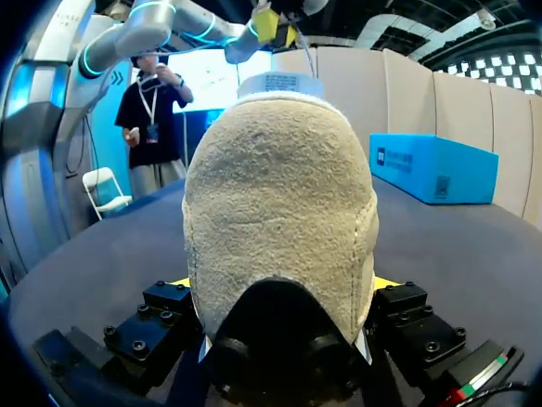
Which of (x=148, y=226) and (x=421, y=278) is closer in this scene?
(x=421, y=278)

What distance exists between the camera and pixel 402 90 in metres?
1.339

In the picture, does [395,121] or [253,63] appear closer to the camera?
[395,121]

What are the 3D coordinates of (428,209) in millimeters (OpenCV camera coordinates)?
(293, 12, 279)

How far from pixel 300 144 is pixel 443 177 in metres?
0.405

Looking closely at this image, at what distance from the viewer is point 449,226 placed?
20.8 centimetres

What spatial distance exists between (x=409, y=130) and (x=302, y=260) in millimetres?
2095

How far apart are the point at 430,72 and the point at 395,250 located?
2.499 meters

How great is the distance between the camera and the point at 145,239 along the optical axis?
0.217 meters

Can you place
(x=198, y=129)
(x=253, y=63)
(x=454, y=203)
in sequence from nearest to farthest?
(x=454, y=203) < (x=253, y=63) < (x=198, y=129)

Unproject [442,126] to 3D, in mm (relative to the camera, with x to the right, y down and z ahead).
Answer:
(1898, -872, 1429)

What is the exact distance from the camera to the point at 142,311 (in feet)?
0.203

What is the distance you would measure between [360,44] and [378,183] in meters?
5.449

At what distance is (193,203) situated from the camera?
71 mm

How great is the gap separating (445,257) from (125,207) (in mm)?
541

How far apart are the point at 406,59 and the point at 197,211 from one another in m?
2.327

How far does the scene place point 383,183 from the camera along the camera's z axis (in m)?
0.476

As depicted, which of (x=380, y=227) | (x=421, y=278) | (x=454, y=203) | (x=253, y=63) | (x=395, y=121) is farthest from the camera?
(x=253, y=63)

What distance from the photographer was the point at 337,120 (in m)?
0.065

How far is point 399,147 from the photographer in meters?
0.408

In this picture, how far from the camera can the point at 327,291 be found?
2.34 inches

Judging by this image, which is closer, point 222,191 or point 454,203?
point 222,191

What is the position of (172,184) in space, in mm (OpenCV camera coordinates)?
(-291, -55, 520)
